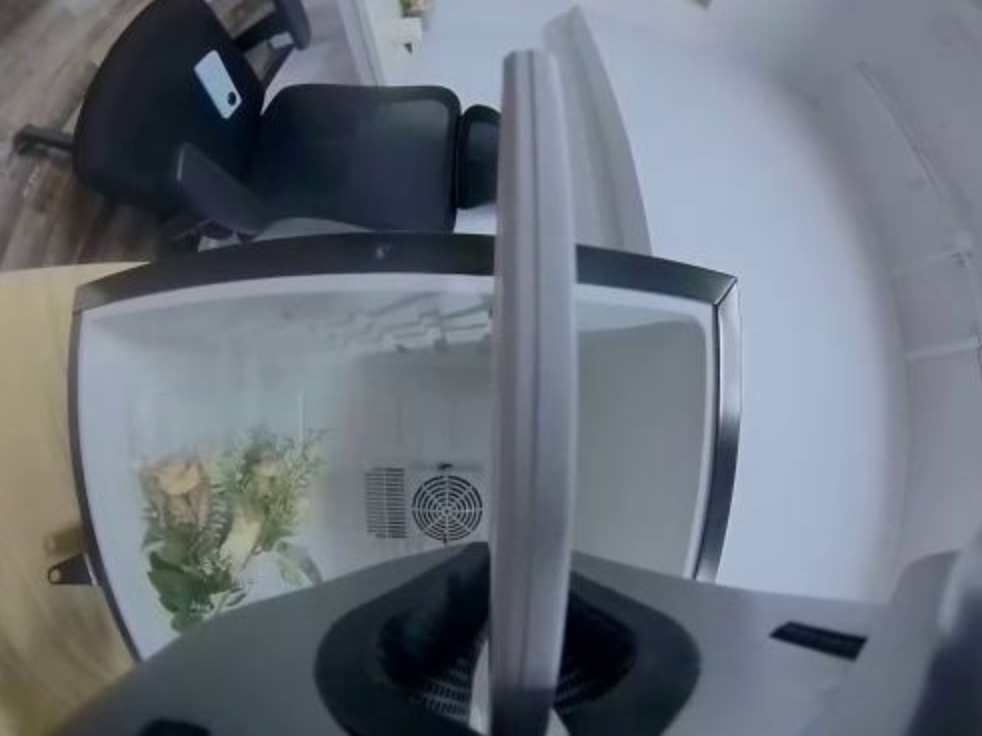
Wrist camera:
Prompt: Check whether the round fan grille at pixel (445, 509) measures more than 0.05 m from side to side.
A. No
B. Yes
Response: B

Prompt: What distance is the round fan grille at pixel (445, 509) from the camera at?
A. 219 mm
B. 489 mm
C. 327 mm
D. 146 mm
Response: C

